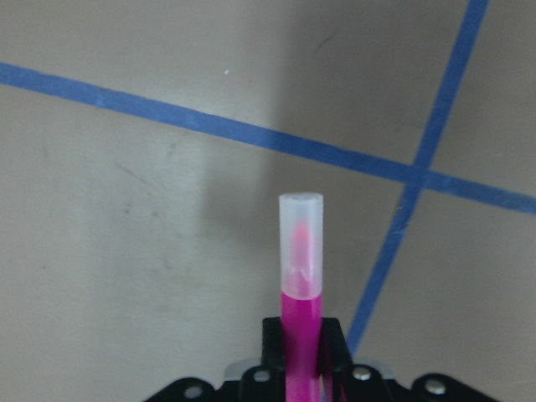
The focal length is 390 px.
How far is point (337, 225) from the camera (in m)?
0.22
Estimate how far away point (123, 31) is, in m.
0.18
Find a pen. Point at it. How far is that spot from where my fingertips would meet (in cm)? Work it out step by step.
Where the fingertips would meet: pixel (300, 341), depth ≈ 16.0 cm
Pen: pixel (300, 208), depth ≈ 13.7 cm
Forward = object depth - fingertip depth = 13.7 - 16.0 = -2.3 cm
Right of the fingertips ≈ -0.2 cm
Down from the fingertips ≈ -5.5 cm
Distance = √(forward² + right² + down²) = √((-2.3)² + (-0.2)² + (-5.5)²) = 6.0 cm
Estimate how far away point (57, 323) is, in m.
0.23
